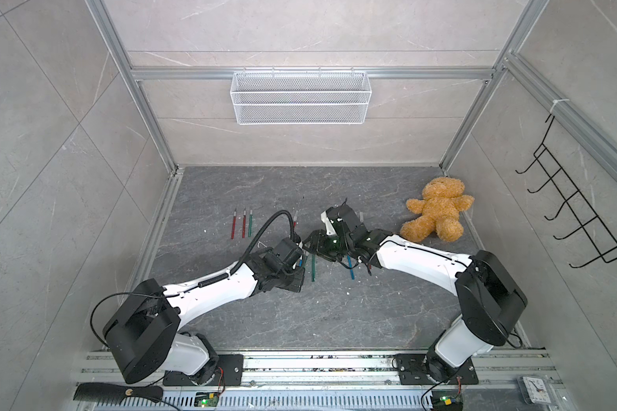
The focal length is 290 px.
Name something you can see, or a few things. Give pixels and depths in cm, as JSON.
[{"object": "white wire mesh basket", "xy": [256, 102], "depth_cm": 89.6}, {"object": "aluminium mounting rail", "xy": [270, 380], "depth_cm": 74.3}]
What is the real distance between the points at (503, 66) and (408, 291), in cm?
77.0
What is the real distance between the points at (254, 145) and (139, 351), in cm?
89.2
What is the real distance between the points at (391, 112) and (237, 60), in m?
0.580
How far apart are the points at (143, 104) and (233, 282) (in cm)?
78.2
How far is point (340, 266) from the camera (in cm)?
94.6
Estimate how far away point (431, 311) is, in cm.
85.6
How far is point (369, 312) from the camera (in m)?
0.854
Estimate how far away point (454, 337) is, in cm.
57.9
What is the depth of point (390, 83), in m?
0.986
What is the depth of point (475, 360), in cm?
76.3
